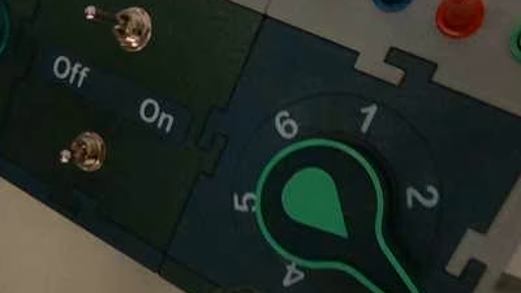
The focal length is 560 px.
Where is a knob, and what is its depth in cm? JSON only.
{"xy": [317, 203], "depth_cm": 17.8}
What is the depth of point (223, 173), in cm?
21.3
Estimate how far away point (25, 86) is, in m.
0.248
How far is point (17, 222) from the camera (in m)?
0.370
